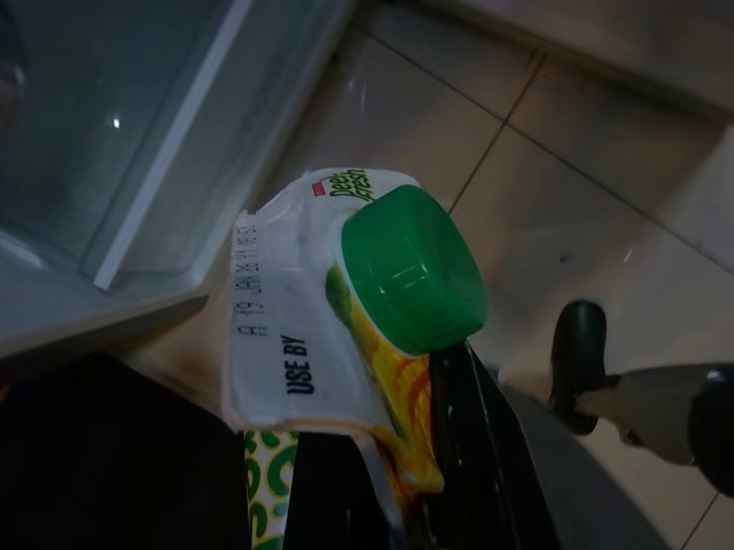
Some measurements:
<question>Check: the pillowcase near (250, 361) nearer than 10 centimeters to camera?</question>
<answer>not visible</answer>
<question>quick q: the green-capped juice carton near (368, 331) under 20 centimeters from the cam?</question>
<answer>yes</answer>
